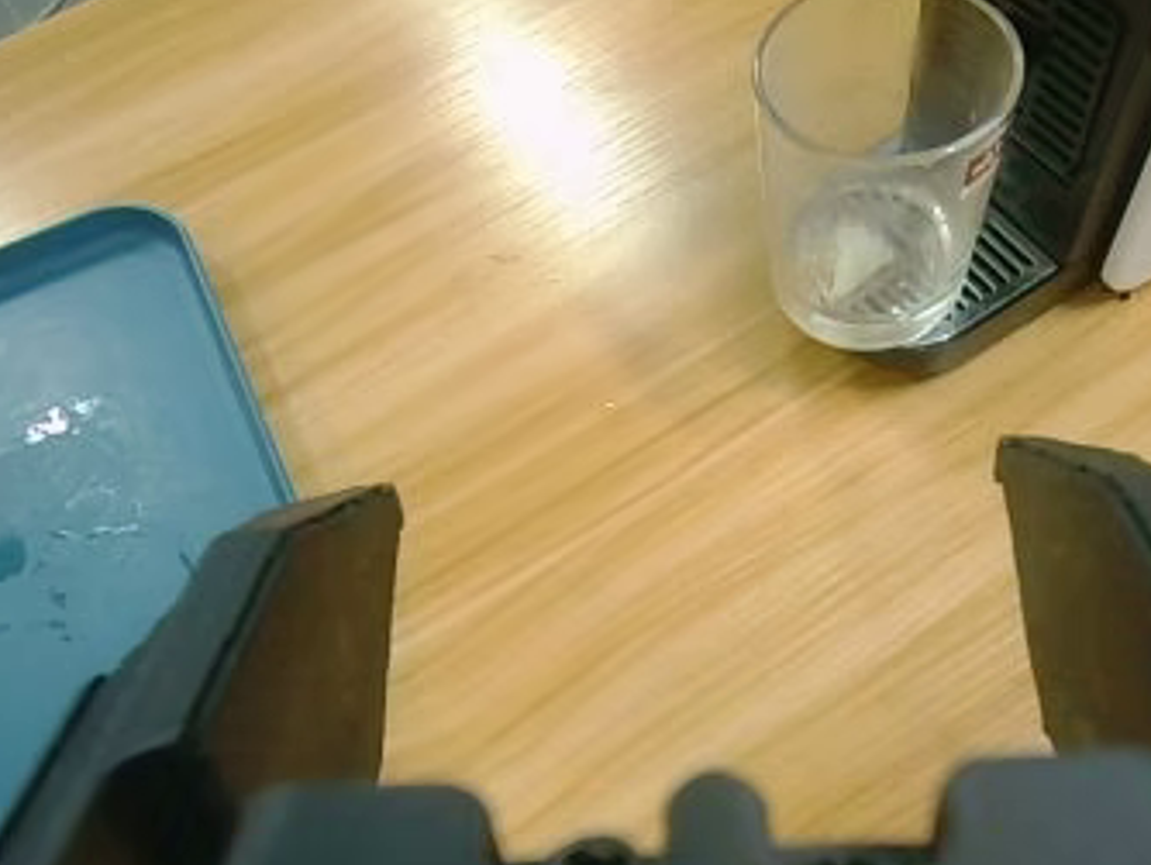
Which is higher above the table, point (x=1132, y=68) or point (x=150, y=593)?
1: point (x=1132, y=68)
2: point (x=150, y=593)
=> 1: point (x=1132, y=68)
